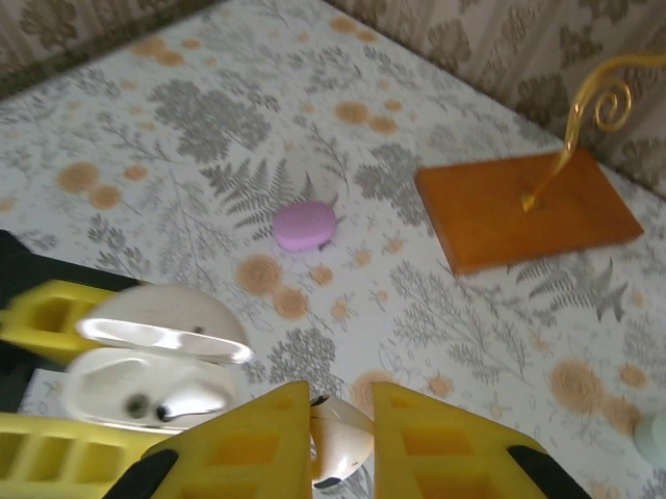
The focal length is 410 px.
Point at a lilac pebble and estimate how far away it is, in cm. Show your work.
Location: (304, 226)
Edges: (272, 231), (336, 220)
Span in the image = sqrt((336 - 272)^2 + (231 - 220)^2) = 65 px
Physical span ≈ 5.9 cm
Distance = focal length * physical span / span in the image = 410 * 5.9 / 65 = 37.2 cm
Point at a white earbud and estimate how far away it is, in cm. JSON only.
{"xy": [338, 445], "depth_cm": 9.3}
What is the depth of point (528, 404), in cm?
33.2
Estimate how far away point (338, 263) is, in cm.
38.4
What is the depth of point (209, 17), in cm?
56.5
